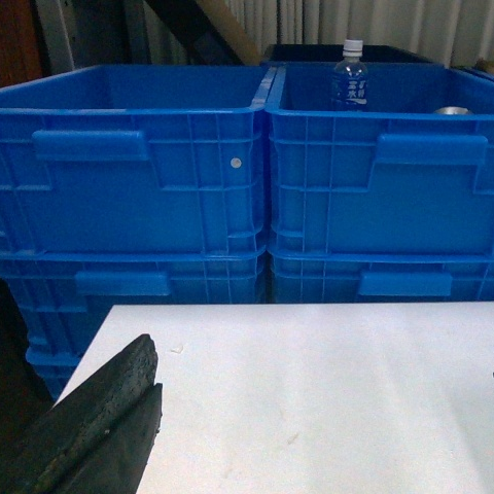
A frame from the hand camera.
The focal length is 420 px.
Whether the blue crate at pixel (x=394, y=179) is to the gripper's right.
Yep.
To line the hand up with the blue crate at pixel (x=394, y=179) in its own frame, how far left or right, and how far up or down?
Right by 9.4 cm, then down by 7.6 cm.
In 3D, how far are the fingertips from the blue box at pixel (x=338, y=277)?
38.3 cm.
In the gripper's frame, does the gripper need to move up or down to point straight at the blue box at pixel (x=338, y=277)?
Down.
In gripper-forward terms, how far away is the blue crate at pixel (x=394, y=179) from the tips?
32.7 cm.
